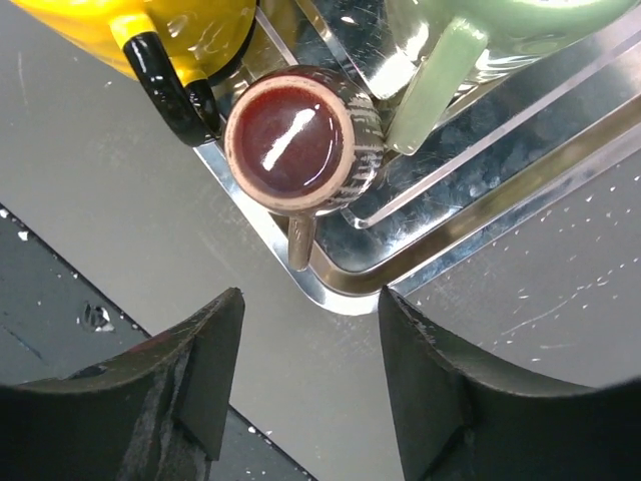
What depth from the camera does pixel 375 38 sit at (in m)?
0.192

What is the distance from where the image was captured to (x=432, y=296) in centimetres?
22.1

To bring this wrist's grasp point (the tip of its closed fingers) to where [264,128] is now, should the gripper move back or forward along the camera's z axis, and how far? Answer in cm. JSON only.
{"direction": "back", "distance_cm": 2.8}

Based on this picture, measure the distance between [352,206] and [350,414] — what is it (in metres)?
0.131

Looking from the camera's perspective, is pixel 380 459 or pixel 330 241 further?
pixel 380 459

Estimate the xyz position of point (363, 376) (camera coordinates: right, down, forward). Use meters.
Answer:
(0.026, 0.080, 0.237)

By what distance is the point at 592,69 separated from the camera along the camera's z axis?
0.185m

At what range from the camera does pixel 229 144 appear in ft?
0.407

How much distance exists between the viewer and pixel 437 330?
0.103 metres

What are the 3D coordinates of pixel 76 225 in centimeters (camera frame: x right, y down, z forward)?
(-14.5, -1.1, 23.2)

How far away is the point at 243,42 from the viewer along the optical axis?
0.650ft

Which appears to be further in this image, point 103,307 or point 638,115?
point 103,307

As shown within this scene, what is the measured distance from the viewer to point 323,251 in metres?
0.220

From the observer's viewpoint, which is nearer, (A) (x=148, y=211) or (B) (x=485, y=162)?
(B) (x=485, y=162)

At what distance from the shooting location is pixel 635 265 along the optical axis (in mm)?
206

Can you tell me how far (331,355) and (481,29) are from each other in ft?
0.599

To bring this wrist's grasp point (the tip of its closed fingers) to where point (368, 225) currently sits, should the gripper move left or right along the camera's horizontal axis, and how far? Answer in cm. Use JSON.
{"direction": "right", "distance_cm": 3.0}

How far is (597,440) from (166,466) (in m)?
0.071

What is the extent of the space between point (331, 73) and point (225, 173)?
9.3 centimetres

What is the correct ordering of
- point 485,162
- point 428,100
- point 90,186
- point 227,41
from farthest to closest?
point 90,186, point 485,162, point 227,41, point 428,100

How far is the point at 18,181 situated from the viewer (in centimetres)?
22.9

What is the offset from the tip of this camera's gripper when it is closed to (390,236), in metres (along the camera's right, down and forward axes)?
(0.042, -0.024, 0.065)

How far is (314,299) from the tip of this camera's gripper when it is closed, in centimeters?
6.9

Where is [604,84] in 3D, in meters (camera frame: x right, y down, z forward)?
(0.136, -0.076, 0.186)

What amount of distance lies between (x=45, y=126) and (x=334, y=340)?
20.5 cm

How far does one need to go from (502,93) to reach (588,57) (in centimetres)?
4.1

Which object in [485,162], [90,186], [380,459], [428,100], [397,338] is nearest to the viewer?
[397,338]
